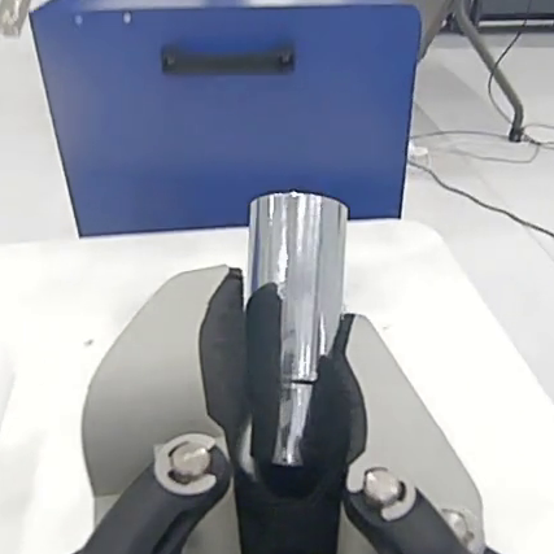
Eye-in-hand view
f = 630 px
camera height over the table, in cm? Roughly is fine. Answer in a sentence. The lens's height over the table is 32 cm.
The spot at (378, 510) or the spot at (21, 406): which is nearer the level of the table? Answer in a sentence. The one that's lower is the spot at (21, 406).
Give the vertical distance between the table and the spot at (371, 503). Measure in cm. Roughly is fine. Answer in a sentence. Relative to the table, the height of the spot at (371, 503) is 25 cm.
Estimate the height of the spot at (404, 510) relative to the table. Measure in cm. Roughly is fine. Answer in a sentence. Measured up from the table, the spot at (404, 510) is at 25 cm.
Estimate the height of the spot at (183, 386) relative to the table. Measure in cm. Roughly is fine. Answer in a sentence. The spot at (183, 386) is 25 cm above the table.
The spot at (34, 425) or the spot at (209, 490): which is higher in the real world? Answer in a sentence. The one that's higher is the spot at (209, 490).
